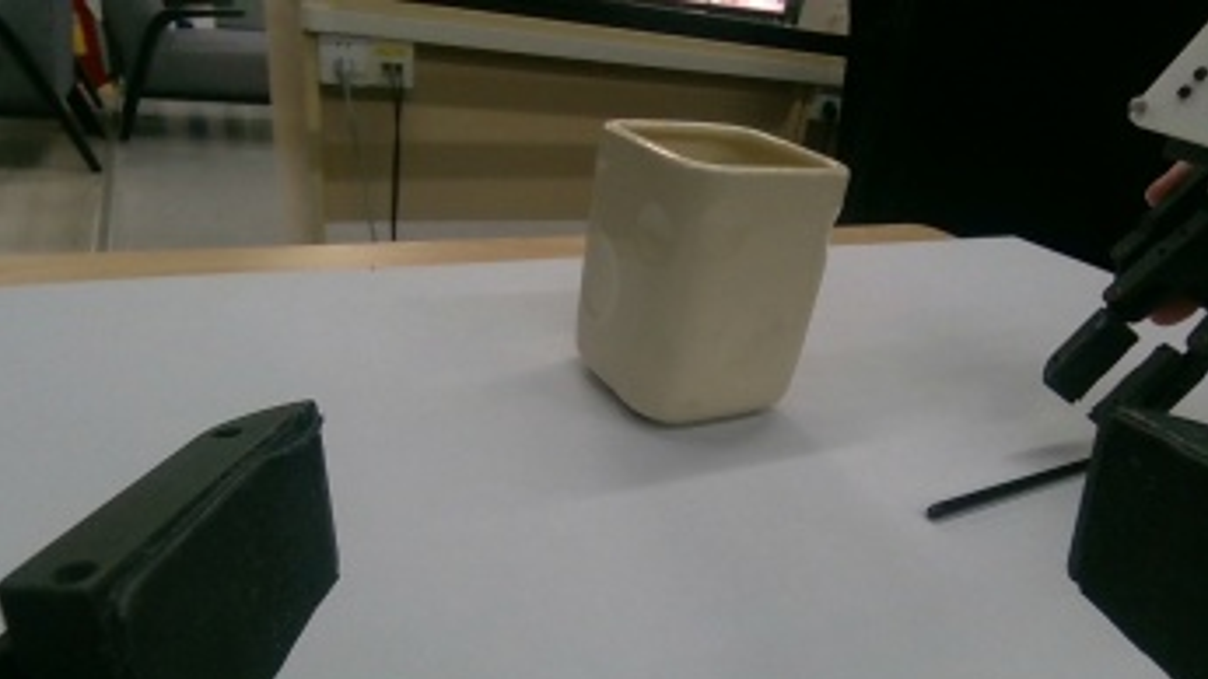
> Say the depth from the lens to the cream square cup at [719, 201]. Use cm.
26.4 cm
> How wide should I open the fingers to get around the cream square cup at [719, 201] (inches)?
3.7 in
